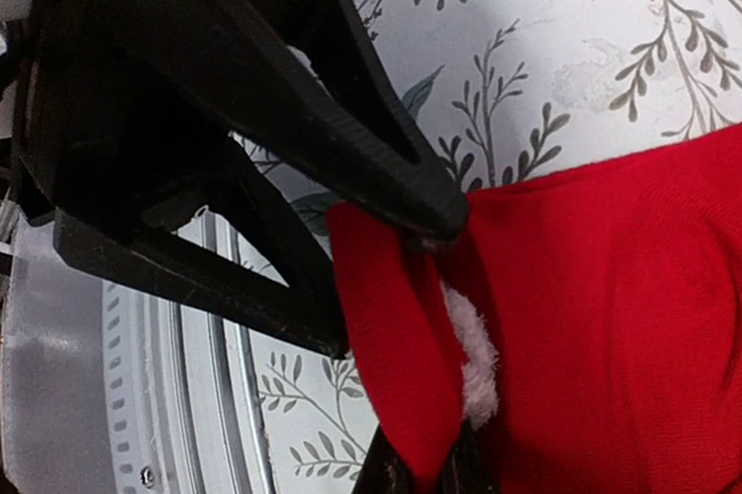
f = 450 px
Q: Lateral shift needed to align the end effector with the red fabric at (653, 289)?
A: Right: 46 millimeters
